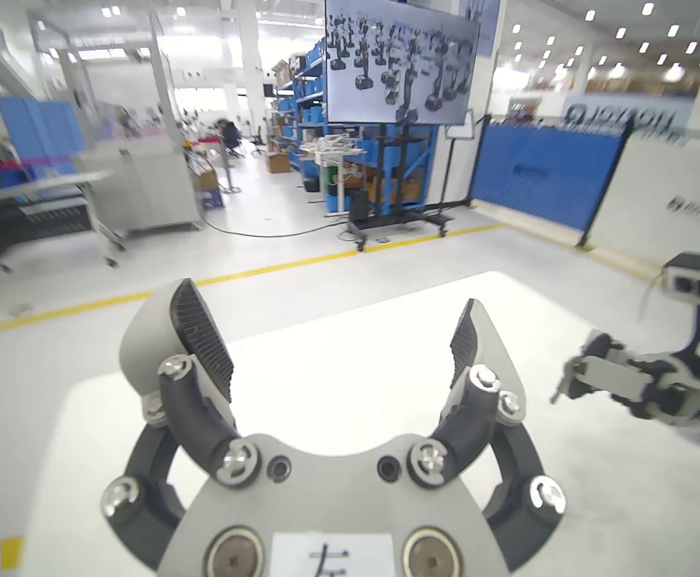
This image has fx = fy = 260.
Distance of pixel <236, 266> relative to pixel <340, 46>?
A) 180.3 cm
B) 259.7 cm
A) 180.3 cm
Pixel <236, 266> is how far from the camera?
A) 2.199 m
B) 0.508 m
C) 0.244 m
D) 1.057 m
A) 2.199 m
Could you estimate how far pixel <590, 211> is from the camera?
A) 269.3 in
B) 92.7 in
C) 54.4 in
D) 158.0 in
B) 92.7 in
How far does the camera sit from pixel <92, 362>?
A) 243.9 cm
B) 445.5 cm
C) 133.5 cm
C) 133.5 cm
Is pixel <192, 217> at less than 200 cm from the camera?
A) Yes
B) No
B) No
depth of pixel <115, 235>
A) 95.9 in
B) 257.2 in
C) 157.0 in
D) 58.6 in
A) 95.9 in
